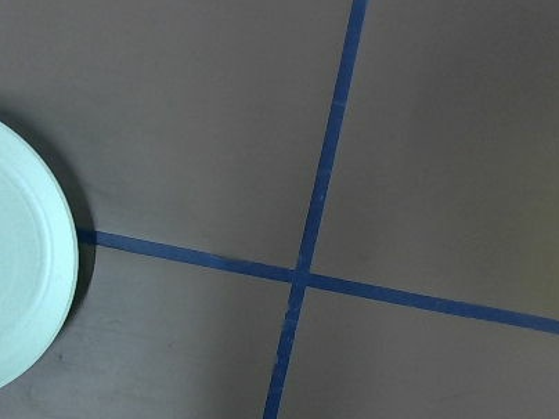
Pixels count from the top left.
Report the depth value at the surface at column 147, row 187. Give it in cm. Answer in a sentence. The camera is separated from the surface at column 147, row 187 by 43.3 centimetres.
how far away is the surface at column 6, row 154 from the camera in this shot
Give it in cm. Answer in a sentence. The surface at column 6, row 154 sits 41.3 centimetres from the camera.
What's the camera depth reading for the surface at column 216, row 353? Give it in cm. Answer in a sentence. The distance from the camera to the surface at column 216, row 353 is 44.4 centimetres.
